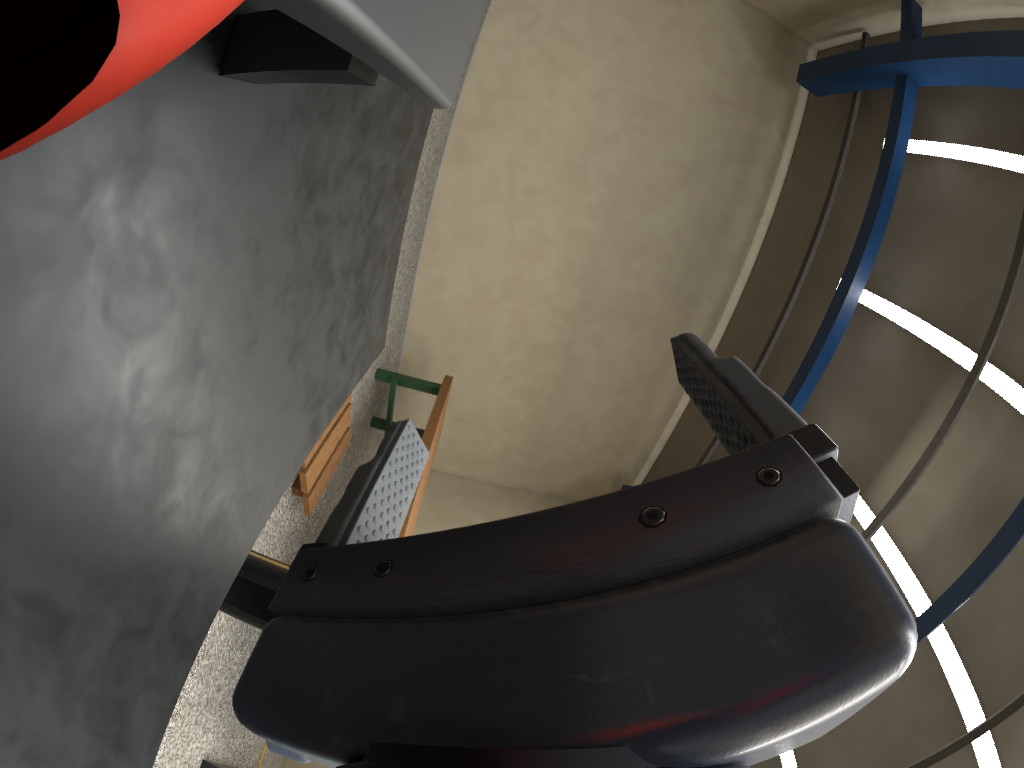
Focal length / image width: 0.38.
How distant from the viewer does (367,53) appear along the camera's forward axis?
0.322ft

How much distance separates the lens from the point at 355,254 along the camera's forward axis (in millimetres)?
517

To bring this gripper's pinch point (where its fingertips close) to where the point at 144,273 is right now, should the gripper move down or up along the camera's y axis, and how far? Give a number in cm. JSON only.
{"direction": "up", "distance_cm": 7.3}

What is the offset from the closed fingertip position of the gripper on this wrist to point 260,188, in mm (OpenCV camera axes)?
(-218, -167, 89)

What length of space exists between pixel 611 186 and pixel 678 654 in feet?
16.992

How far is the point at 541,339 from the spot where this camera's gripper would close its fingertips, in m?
5.340

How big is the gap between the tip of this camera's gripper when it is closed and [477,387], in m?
5.716

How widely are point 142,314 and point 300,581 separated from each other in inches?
8.63

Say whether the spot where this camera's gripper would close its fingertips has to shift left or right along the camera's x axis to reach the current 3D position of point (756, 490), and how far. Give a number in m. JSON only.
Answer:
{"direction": "right", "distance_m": 0.027}

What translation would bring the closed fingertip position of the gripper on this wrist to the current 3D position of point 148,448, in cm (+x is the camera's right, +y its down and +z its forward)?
(-26.4, 3.8, 2.8)

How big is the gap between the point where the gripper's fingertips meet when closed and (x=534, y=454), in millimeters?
6411

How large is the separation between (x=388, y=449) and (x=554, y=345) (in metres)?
5.409

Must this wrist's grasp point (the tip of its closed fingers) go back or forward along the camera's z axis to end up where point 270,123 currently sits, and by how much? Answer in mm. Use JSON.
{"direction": "forward", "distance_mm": 62}

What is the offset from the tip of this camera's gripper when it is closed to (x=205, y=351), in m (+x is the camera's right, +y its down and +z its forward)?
(-0.252, -0.032, 0.082)

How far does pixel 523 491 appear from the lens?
22.393ft

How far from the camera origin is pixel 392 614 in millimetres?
56

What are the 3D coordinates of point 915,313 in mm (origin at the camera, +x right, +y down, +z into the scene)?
(3540, -618, 2045)

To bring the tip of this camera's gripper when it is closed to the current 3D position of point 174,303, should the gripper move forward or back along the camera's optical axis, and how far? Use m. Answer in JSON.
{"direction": "forward", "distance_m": 0.033}

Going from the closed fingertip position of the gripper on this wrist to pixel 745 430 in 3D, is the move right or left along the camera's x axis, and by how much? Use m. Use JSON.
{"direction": "right", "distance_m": 0.046}

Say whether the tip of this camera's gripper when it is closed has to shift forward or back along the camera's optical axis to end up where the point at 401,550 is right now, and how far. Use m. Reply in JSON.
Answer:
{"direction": "back", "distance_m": 0.086}
